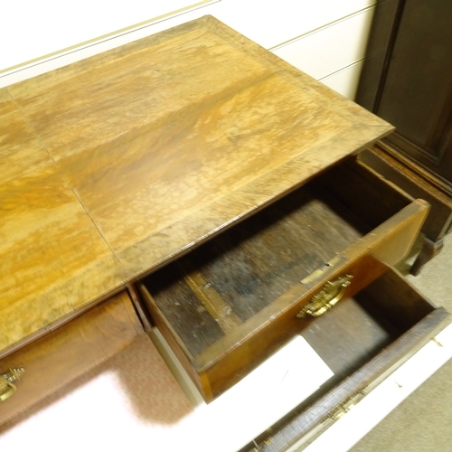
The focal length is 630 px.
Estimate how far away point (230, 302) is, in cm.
94.7
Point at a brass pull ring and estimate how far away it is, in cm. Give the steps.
Location: (326, 297)
Endpoints: (297, 317), (352, 276)
Span in pixels = √((352 − 297)² + (317 − 276)²) = 69 px
Real span ≈ 9.3 cm
Depth = focal length × real span / span in pixels = 630 × 9.3 / 69 = 84.9 cm
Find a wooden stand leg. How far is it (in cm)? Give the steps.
Location: (426, 254)
Endpoints: (411, 274), (439, 239)
Span in pixels = √((439 − 411)² + (274 − 239)²) = 45 px
Real span ≈ 9.4 cm
Depth = focal length × real span / span in pixels = 630 × 9.4 / 45 = 131.6 cm
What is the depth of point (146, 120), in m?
0.894
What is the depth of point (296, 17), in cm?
123.3
